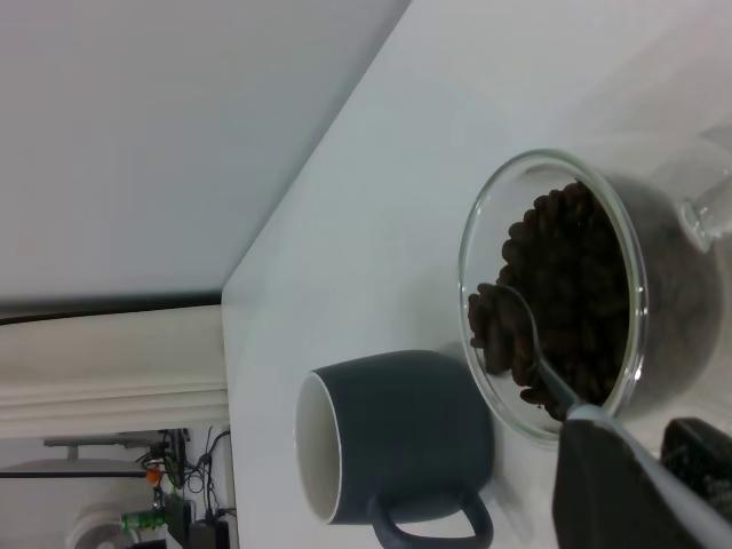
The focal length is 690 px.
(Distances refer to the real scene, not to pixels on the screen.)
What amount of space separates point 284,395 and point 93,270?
31.0 cm

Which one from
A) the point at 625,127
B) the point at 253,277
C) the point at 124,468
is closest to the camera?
the point at 625,127

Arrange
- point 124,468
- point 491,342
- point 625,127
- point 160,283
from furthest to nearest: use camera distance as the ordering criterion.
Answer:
1. point 124,468
2. point 160,283
3. point 625,127
4. point 491,342

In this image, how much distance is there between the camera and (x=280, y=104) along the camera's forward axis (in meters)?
0.538

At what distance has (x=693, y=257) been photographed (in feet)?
0.597

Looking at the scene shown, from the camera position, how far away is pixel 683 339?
0.593 feet

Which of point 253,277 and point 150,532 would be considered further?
point 150,532

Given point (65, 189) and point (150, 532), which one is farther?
point (150, 532)

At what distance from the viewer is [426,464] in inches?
13.44

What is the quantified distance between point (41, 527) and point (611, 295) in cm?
283.7

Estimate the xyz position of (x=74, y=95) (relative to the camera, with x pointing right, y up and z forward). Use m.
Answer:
(-0.202, 0.132, 0.497)

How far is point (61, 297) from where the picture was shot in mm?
943

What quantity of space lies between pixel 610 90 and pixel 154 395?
826 mm

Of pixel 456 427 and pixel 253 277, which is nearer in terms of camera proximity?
pixel 456 427

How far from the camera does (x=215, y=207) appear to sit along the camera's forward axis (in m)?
0.714

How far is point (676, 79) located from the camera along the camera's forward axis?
0.829 ft

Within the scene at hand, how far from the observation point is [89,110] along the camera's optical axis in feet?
1.697

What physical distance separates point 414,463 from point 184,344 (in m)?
0.692

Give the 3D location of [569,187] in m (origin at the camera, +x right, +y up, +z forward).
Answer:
(0.064, 0.029, 0.216)

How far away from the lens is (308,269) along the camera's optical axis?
2.080 feet

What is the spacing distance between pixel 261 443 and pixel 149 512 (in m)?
1.682

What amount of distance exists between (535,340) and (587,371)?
0.075 feet

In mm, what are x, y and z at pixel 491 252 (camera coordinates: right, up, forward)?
(45, 10, 238)
